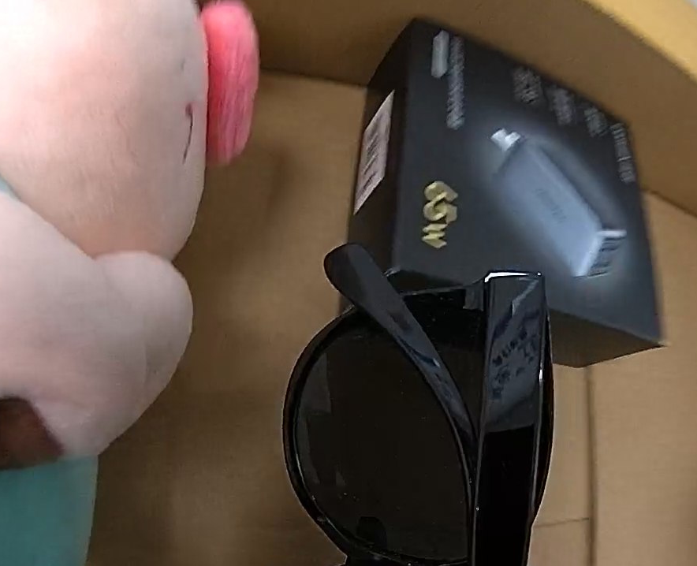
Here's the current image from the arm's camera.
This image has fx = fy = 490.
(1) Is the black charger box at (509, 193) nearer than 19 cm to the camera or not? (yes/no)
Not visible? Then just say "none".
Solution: Yes
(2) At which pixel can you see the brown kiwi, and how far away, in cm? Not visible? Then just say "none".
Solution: none
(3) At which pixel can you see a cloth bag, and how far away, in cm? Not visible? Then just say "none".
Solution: none
